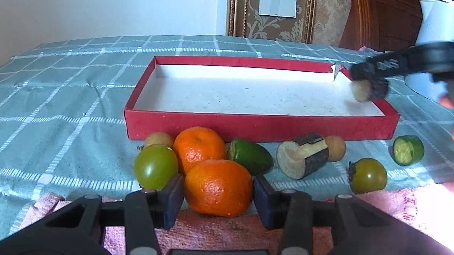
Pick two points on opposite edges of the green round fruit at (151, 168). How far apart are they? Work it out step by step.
Physical size ≈ 3.5 cm
Edge pixels: (138, 182), (172, 149)
Size in pixels = √((172 − 138)² + (182 − 149)²) = 47 px
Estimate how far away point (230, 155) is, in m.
0.205
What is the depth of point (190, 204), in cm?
14.1
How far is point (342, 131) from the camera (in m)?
0.256
